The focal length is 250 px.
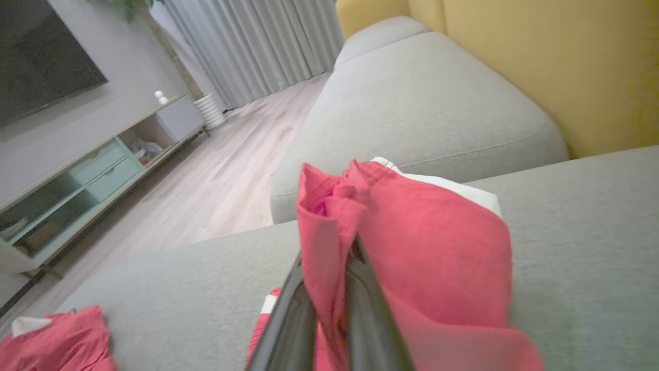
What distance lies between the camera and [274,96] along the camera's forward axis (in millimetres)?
3238

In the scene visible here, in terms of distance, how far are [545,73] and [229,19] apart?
11.894 ft

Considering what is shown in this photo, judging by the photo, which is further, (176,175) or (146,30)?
(146,30)

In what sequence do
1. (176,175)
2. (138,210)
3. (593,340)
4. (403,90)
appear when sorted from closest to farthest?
(593,340)
(403,90)
(138,210)
(176,175)

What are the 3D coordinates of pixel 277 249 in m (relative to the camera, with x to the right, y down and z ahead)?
(-0.067, 0.055, 0.326)

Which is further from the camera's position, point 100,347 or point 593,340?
point 100,347

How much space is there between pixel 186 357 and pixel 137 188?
2700mm

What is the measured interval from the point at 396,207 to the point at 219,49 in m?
3.965

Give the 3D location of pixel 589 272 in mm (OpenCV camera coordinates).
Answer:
(184, 47, 171)

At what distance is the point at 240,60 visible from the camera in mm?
3278

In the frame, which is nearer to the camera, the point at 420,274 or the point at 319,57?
the point at 420,274

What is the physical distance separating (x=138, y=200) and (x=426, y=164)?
7.813 ft

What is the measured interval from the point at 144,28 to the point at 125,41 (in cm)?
38.1

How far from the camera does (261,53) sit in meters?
3.201

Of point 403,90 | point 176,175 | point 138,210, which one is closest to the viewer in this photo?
point 403,90

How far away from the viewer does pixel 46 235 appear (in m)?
1.553

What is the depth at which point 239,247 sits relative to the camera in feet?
1.210

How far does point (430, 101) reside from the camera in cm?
51.9

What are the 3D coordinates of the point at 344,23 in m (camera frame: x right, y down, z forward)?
(0.130, -1.660, 2.275)

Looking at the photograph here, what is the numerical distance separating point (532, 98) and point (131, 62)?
334.7 cm

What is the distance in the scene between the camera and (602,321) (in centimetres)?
14.7

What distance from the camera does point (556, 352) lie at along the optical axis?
14.4 cm

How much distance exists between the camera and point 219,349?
0.231 meters
